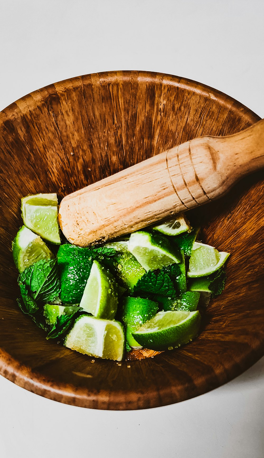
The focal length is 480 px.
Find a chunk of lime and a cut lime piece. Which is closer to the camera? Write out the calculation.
Chunk of lime: pixel (41, 216), depth ≈ 36.2 cm
Cut lime piece: pixel (168, 330), depth ≈ 31.4 cm
Depths: 31.4 < 36.2
Closer to the camera: cut lime piece
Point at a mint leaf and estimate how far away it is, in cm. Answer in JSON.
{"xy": [31, 307], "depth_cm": 33.8}
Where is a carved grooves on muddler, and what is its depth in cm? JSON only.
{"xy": [185, 176], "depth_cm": 31.7}
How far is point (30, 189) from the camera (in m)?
0.366
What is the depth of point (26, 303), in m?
0.338
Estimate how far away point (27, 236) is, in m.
0.348
